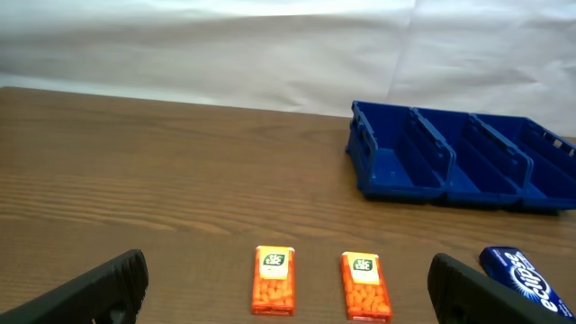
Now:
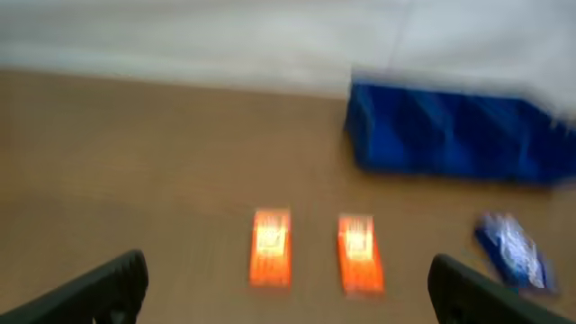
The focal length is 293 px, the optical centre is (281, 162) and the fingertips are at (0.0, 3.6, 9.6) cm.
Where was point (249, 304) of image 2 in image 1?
out of view
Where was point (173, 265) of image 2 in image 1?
[171, 293]
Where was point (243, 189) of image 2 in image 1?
[243, 213]
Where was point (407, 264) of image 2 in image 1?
[415, 291]
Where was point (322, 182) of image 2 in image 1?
[325, 206]
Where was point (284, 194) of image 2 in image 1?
[285, 219]
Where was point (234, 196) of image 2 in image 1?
[234, 220]
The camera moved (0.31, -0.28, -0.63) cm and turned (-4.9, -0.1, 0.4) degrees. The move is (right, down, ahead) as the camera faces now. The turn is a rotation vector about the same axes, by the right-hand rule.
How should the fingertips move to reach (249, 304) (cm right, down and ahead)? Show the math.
Same point in image 1: out of view, so can't triangulate
Depth by eye ≈ 23.8 cm
Right of the camera = (x − centre x) × depth ÷ focal length = (249 − 281) × 23.8 ÷ 293 = -2.6 cm
Down from the camera = (y − centre y) × depth ÷ focal length = (304 − 162) × 23.8 ÷ 293 = 11.5 cm
Offset = (right, down, depth) − fingertips = (-2.6, 11.5, 23.8) − (0.0, 3.6, 9.6) = (-2.6, 7.9, 14.2) cm
Between the fingers? no
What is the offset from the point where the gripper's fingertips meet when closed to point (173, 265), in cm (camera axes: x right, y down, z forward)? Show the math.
Same point in image 1: (171, 293)
Lens distortion: small
Corrected for the turn = (171, 293) rotated by (4.9, 0.1, -0.4) degrees = (176, 265)
Parallax in x = 176 − 173 = 3 px, too small to triangulate
Depth by eye ≈ 25.9 cm
Right of the camera ≈ -9.7 cm
Down from the camera ≈ 9.2 cm
Offset = (right, down, depth) − fingertips = (-9.7, 9.2, 25.9) − (0.0, 3.6, 9.6) = (-9.7, 5.6, 16.3) cm
Between the fingers? no
